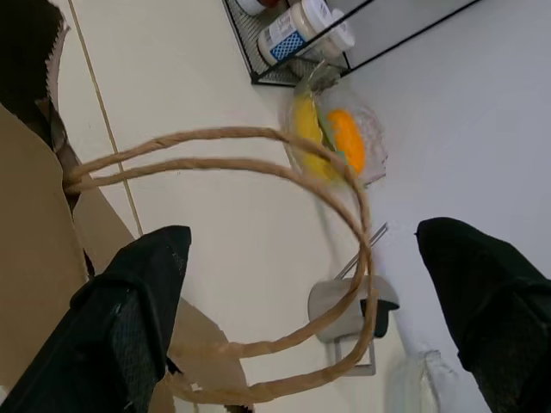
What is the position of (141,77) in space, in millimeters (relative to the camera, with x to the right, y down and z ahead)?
(-120, -119, 311)

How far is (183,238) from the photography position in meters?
0.098

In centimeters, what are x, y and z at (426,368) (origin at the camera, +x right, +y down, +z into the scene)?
(25.1, 26.4, 54.8)

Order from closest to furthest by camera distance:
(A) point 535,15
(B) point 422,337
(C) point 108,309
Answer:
(C) point 108,309 < (A) point 535,15 < (B) point 422,337

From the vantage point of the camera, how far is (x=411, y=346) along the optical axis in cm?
60.1

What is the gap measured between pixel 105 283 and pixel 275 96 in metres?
0.462

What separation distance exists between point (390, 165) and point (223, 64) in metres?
0.317

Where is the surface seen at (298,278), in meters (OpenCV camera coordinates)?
(0.033, 0.089, 0.421)

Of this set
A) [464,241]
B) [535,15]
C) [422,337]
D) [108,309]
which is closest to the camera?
[108,309]

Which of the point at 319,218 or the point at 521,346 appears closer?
the point at 521,346

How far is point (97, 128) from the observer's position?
26.4cm

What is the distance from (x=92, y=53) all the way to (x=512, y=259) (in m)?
0.319

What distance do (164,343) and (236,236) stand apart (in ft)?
0.914

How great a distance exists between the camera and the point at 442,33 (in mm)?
493

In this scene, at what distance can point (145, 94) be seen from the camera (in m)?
0.309

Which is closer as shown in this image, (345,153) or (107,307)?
(107,307)

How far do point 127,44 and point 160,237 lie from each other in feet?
0.955

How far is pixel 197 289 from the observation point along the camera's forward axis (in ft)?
0.975

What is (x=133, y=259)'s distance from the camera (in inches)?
2.92

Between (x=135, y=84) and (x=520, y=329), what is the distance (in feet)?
1.058

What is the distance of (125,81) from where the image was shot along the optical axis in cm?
29.7

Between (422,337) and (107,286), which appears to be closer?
(107,286)

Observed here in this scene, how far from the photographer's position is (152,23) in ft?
1.124
